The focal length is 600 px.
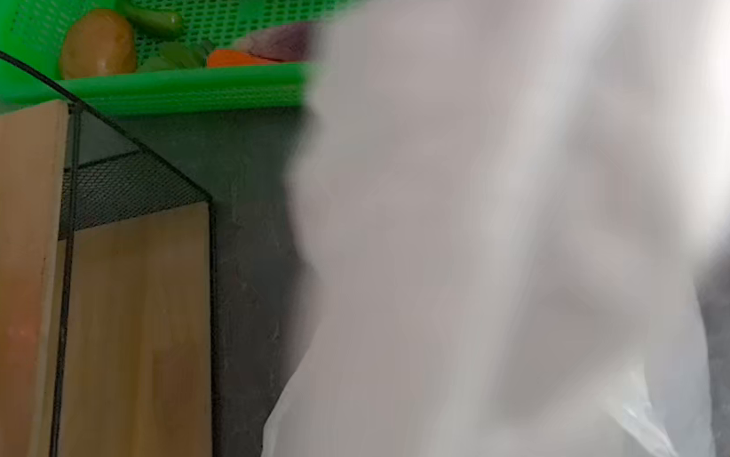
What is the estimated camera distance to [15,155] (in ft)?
1.080

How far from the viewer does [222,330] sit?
0.450 metres

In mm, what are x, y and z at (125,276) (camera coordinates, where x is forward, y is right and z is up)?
(469, -184, -33)

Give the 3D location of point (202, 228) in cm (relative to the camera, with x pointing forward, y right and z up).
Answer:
(46.8, -12.6, 0.3)

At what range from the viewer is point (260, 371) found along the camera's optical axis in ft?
1.423

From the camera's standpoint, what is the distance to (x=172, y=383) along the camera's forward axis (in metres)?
0.436

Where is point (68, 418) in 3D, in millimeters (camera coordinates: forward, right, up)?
(447, -213, -125)

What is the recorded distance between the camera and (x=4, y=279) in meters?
0.306

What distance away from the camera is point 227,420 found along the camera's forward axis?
43.0cm

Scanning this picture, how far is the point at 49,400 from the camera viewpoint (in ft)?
0.949

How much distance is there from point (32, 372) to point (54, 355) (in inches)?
0.45

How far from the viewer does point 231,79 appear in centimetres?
39.7

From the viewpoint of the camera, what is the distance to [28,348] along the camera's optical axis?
0.958 feet
